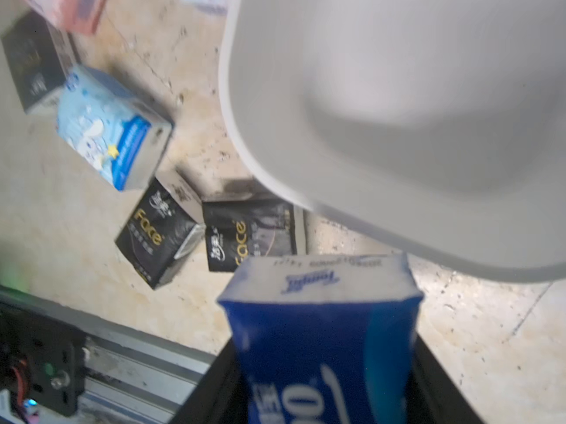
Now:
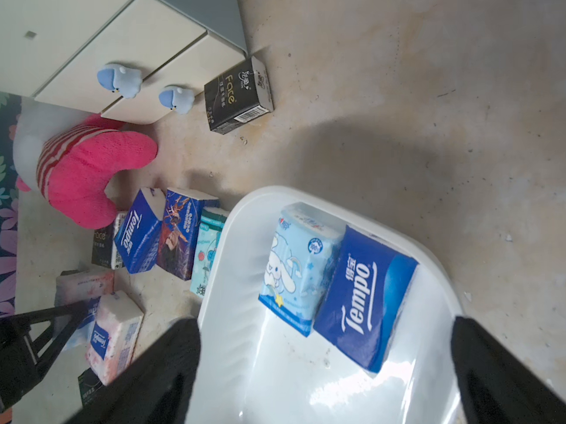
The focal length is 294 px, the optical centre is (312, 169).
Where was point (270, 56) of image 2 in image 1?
out of view
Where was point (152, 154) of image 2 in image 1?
out of view
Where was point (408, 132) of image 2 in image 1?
out of view
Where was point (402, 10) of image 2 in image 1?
out of view
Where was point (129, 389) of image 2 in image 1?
on the gripper
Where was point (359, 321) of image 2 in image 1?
out of view
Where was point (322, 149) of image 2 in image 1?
out of view
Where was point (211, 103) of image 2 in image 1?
out of view
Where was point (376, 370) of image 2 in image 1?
out of view
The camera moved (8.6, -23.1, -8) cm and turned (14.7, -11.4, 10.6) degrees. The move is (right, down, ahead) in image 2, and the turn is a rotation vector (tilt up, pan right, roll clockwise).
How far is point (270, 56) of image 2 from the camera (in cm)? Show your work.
Match in image 1: out of view, so can't triangulate
Depth by eye ≈ 28.3 cm
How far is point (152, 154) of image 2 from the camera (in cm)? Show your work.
Match in image 1: out of view, so can't triangulate
Depth by eye ≈ 34.6 cm
